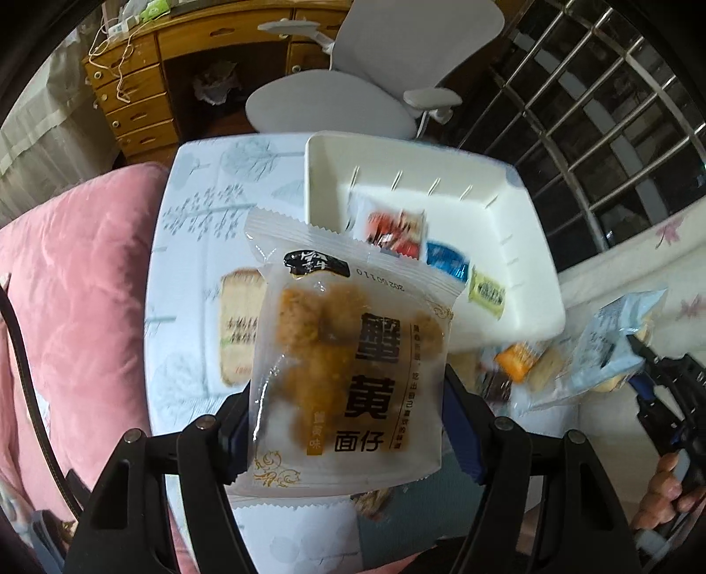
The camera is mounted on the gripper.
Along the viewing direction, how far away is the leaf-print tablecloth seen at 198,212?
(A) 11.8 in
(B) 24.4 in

A

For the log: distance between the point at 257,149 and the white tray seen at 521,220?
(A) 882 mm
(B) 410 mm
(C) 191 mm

B

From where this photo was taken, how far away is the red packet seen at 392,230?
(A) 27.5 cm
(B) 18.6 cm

A

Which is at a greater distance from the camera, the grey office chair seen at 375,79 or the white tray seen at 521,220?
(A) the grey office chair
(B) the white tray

A

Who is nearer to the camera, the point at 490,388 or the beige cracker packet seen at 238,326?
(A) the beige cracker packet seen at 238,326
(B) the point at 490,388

A

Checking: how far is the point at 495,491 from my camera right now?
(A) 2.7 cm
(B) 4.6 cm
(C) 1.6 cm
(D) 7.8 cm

B

